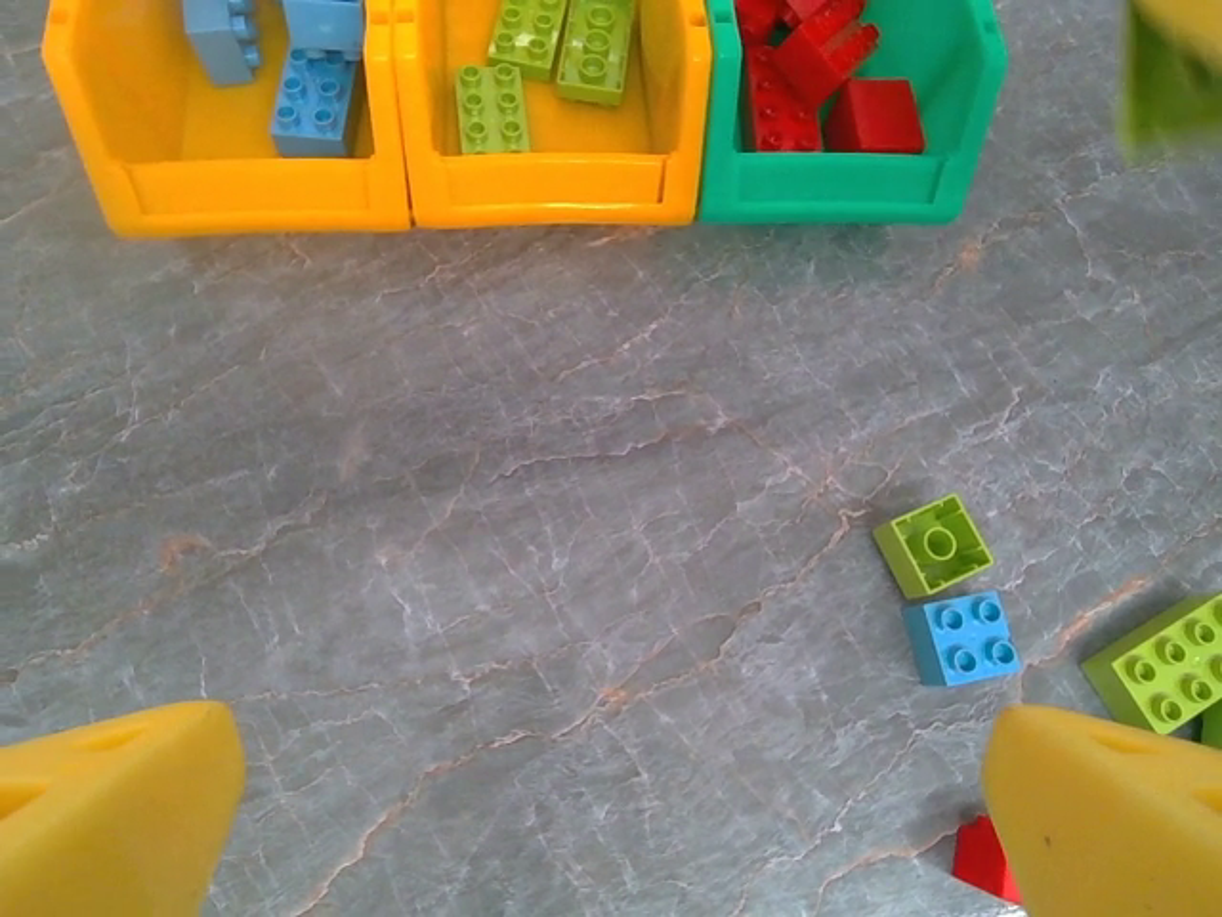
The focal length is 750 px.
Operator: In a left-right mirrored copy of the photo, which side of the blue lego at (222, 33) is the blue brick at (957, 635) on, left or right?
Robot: Left.
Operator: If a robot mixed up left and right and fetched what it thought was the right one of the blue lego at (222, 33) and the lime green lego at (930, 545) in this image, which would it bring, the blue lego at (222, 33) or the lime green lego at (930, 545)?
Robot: The blue lego.
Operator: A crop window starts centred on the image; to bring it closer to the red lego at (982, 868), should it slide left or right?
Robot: Right.
